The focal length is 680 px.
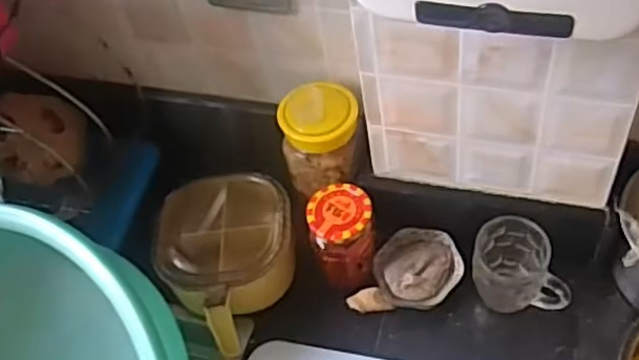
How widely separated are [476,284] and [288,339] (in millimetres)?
207

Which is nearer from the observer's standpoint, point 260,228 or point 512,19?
point 512,19

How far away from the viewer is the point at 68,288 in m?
0.790

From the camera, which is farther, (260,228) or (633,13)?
(260,228)

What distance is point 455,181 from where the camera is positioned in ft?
2.270

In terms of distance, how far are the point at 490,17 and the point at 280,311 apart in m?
0.447

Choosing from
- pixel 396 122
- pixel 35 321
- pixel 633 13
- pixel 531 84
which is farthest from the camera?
pixel 35 321

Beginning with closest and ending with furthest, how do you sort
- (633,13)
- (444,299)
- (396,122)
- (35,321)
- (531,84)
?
(633,13) < (531,84) < (396,122) < (444,299) < (35,321)

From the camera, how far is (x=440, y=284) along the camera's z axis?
723 millimetres

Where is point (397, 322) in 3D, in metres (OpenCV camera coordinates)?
(0.085, 0.152, 0.731)

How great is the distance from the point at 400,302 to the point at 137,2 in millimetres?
422

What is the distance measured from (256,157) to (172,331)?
0.346 m

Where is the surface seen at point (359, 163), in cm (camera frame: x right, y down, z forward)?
(4.4, -1.8, 71.4)

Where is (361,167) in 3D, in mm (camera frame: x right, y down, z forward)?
(46, -14, 718)

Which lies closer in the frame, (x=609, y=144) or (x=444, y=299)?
(x=609, y=144)

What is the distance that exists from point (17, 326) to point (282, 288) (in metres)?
0.297

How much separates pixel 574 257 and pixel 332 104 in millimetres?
312

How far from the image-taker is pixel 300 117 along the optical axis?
697 mm

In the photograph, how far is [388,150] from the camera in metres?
0.686

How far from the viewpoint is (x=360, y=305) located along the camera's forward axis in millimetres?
734

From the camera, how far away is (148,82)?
83.8 centimetres

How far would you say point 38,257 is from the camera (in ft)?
2.553

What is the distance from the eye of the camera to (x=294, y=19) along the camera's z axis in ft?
2.257
